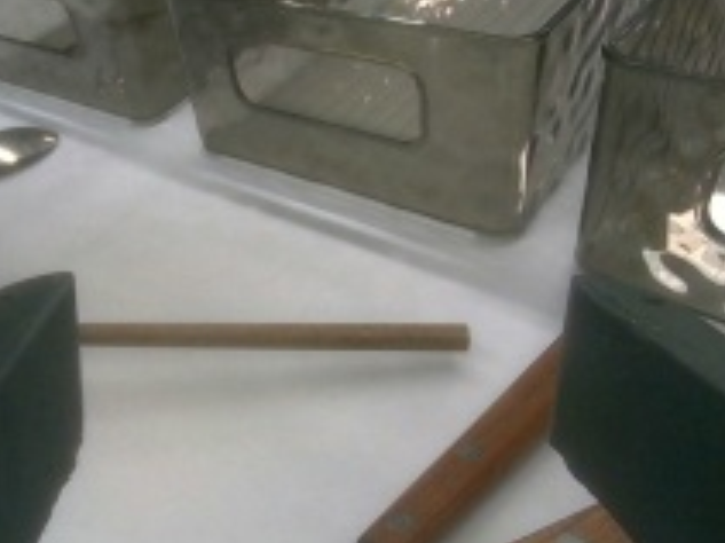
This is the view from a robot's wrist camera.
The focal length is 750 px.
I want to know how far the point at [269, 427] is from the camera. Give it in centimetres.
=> Measured from the camera, the point at [269, 427] is 22.0 cm away.
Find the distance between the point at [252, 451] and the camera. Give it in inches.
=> Along the camera's viewing axis, the point at [252, 451] is 8.4 in out.
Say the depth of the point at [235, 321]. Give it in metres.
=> Looking through the camera, the point at [235, 321] is about 0.253 m away.
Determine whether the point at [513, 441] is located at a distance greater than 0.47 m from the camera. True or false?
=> false
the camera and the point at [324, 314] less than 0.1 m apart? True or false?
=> false
